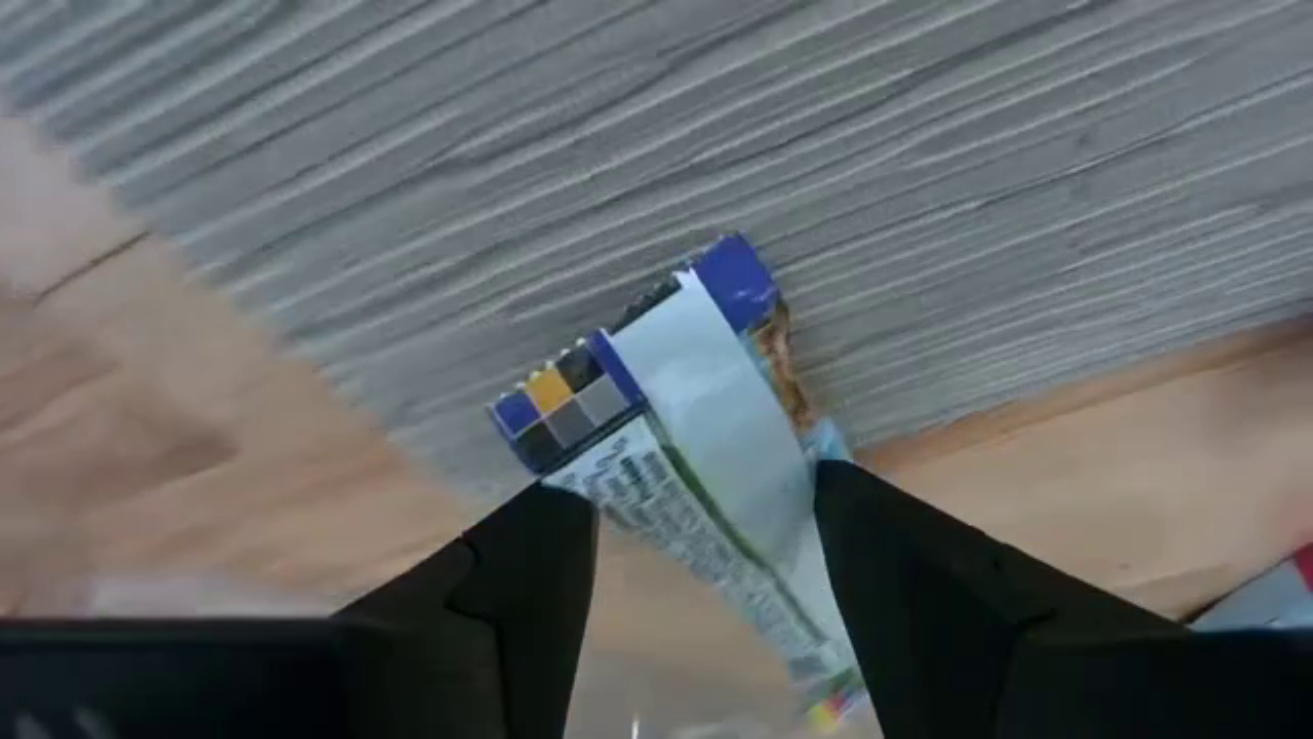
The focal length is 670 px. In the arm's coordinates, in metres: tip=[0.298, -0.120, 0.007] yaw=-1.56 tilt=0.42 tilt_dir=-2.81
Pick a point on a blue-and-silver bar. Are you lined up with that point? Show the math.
Blue-and-silver bar: at (678, 440)
Where the gripper would land: (723, 491)
Error right in the image ~ -0.009 m
Error up in the image ~ 0.018 m
Image right, in the arm's axes = (cos(yaw), sin(yaw)) = (cos(-1.56), sin(-1.56)) = (0.011, -1.000)
Image up, in the arm's axes = (-sin(yaw), cos(yaw)) = (1.000, 0.011)
Move = error right * image right + error up * image up = -0.009 * (0.011, -1.000) + 0.018 * (1.000, 0.011) = (0.018, 0.009) m
New position = tip + move = (0.298, -0.120) + (0.018, 0.009) = (0.316, -0.111) m
Distance to move = sqrt(0.018**2 + 0.009**2) = 0.02012 m
Lined up (within 0.02 m)? 0.02012 >= 0.02, so no
